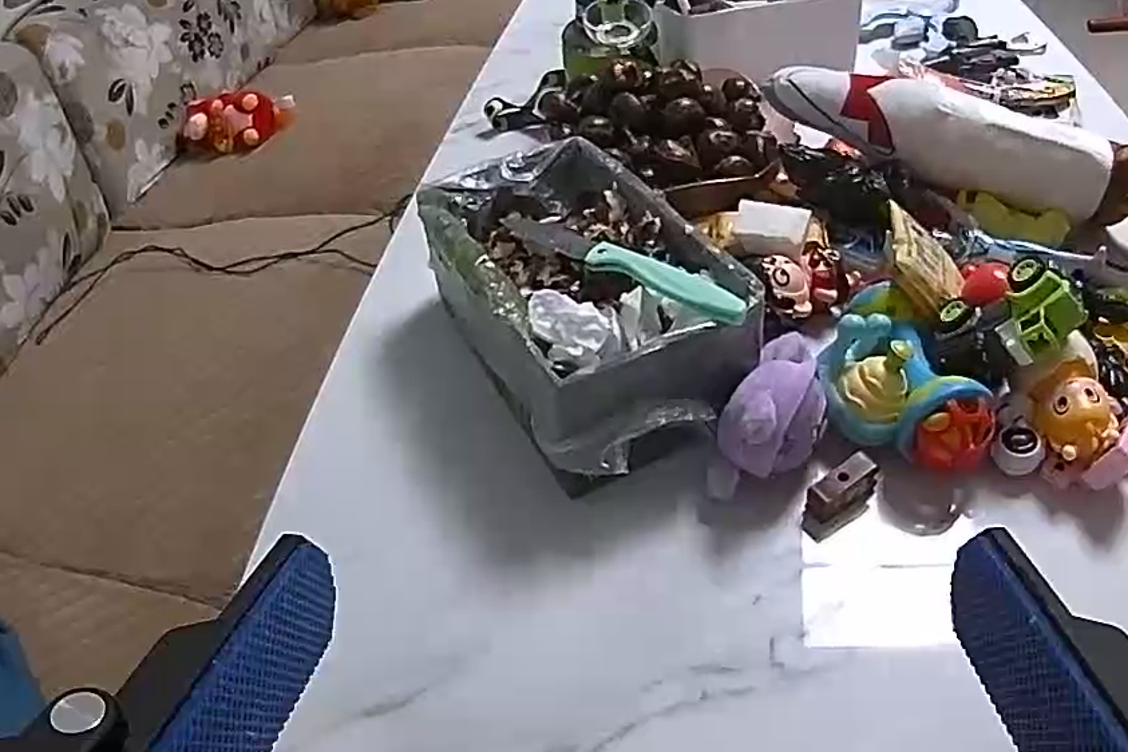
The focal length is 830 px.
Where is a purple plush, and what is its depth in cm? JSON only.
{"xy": [771, 424], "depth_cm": 43.2}
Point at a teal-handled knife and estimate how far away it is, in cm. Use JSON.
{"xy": [681, 285], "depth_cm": 46.2}
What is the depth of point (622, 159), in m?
0.632
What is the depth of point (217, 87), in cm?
175.4
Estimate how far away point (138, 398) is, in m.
1.056
